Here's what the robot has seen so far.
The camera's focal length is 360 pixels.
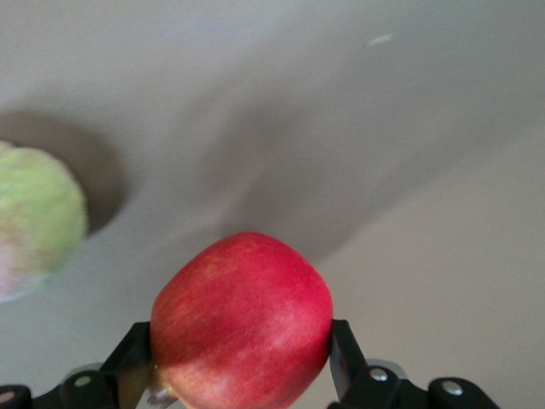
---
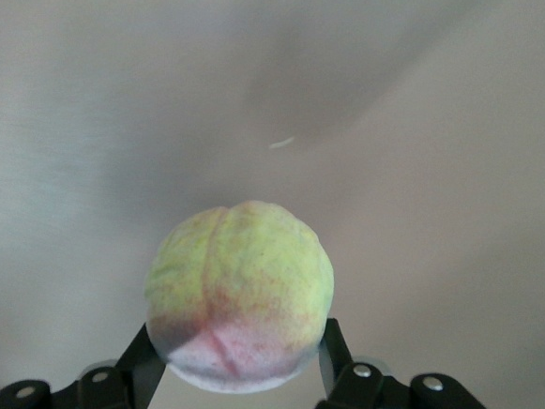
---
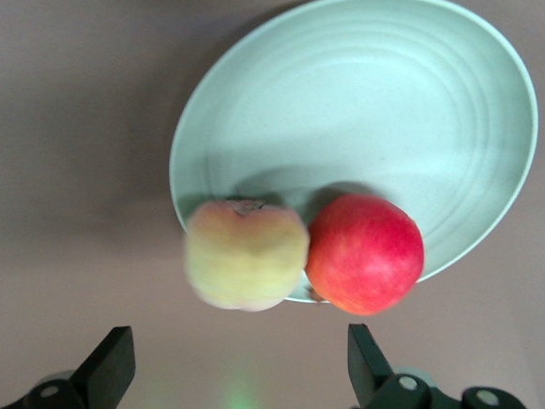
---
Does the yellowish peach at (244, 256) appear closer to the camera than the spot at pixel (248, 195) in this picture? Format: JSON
{"answer": true}
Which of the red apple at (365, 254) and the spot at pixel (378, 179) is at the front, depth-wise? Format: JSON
{"answer": "red apple at (365, 254)"}
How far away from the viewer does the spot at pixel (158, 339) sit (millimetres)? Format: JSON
{"answer_mm": 363}
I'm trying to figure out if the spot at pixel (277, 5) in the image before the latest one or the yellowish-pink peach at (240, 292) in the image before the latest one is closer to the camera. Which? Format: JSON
{"answer": "yellowish-pink peach at (240, 292) in the image before the latest one"}
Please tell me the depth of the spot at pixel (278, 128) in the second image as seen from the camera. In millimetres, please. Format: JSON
{"answer_mm": 253}
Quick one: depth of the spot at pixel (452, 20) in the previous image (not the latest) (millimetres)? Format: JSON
{"answer_mm": 227}
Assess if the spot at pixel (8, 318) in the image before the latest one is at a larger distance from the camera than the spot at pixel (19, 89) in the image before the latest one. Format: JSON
{"answer": true}
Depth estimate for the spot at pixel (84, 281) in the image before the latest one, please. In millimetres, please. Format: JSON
{"answer_mm": 307}
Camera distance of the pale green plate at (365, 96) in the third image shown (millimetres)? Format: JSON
{"answer_mm": 221}
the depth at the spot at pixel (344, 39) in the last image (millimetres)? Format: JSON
{"answer_mm": 197}
